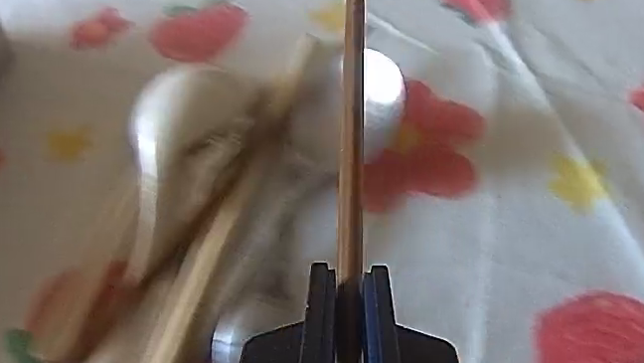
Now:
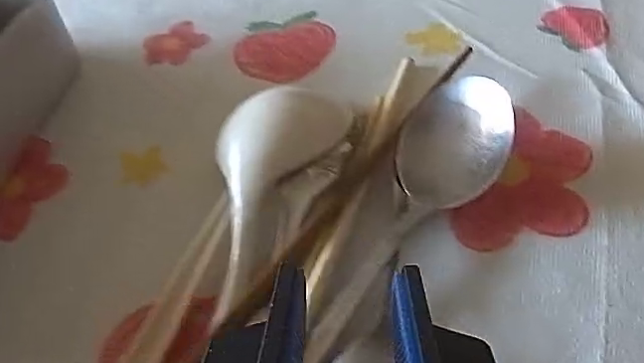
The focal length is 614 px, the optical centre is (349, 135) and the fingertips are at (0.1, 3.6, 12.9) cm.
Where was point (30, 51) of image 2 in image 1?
out of view
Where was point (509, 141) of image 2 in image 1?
[401, 111]
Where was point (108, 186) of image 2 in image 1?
[37, 164]
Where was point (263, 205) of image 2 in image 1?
[172, 175]
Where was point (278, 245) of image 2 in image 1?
[183, 210]
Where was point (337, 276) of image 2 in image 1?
[237, 238]
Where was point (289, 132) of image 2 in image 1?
[197, 108]
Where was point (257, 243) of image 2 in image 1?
[167, 210]
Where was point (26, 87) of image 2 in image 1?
out of view
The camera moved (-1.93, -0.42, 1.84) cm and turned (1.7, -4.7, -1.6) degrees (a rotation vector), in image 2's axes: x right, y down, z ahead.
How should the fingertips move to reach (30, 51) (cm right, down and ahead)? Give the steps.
Same point in image 1: out of view, so can't triangulate
Depth ≈ 25.5 cm
Right of the camera ≈ -14.8 cm
Down from the camera ≈ -3.9 cm
Offset = (right, down, depth) - fingertips = (-14.8, -3.9, 25.5) - (0.1, 3.6, 12.9) = (-14.9, -7.5, 12.6) cm
Between the fingers? no
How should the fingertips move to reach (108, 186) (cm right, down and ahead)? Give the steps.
Same point in image 1: (37, 164)
Lens distortion: significant, but it mostly cancels in the depth
With the camera's turn undone = (37, 164) rotated by (-1.7, 4.7, 1.6) degrees = (97, 173)
Shift in y = 173 - 186 = -13 px
Pixels from centre = 173 - 135 = 38 px
Depth = (focal length * move down - pixels from centre * move ahead) / shift = (614 * (-0.42) - 38 * 1.84) / (-13) = (-257.88 - 69.92) / (-13) = -327.8 / (-13) = 25.2 cm
Right of the camera ≈ -10.5 cm
Down from the camera ≈ 2.2 cm
Offset = (right, down, depth) - fingertips = (-10.5, 2.2, 25.2) - (0.1, 3.6, 12.9) = (-10.6, -1.4, 12.3) cm
Between the fingers? no
